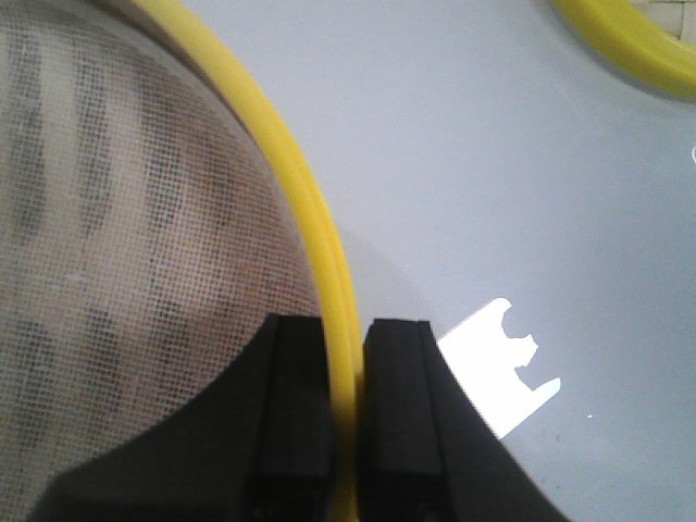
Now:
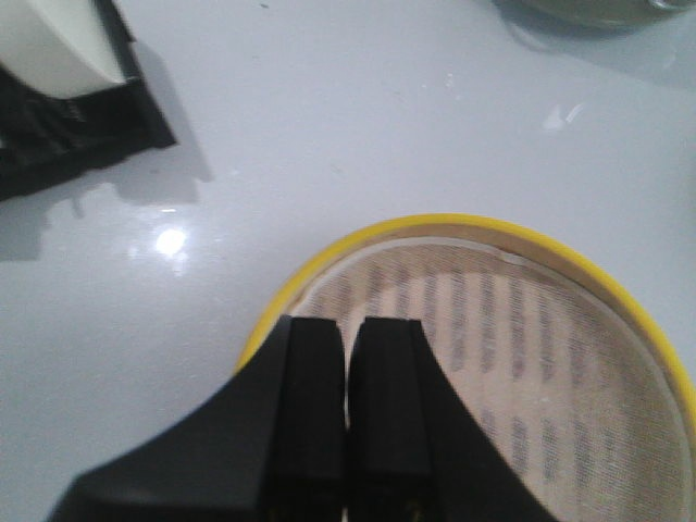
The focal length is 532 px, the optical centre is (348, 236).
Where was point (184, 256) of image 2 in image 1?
out of view
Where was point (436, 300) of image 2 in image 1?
out of view
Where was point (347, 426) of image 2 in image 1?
on the gripper
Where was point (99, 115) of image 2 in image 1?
out of view
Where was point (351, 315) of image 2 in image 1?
out of view
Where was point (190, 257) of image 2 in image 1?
out of view
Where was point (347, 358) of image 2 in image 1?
out of view
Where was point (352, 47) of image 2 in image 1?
out of view
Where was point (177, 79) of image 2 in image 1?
out of view
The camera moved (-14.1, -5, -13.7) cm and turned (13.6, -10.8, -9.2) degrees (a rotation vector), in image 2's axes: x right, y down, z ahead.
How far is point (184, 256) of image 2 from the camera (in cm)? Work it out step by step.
Same point in image 1: out of view, so can't triangulate
Depth by eye: about 39.0 cm
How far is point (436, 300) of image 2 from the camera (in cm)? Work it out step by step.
Same point in image 1: out of view, so can't triangulate
Depth by eye: about 28.9 cm
